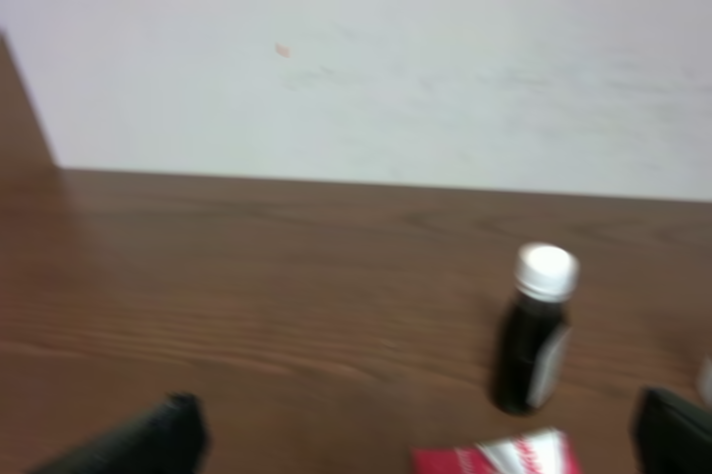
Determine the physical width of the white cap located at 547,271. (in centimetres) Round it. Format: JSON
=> {"answer_cm": 3}
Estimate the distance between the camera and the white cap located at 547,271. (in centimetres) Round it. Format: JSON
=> {"answer_cm": 25}
